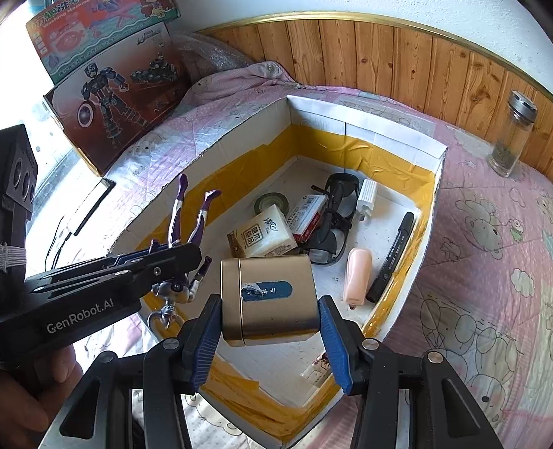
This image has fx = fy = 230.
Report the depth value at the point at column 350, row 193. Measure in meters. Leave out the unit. 0.293
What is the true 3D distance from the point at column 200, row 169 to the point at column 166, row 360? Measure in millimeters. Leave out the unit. 207
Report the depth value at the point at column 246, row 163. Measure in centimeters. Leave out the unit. 29.1
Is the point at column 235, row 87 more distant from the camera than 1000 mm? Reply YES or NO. NO
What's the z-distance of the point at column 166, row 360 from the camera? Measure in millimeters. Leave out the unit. 63
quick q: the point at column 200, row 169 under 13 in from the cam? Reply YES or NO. YES
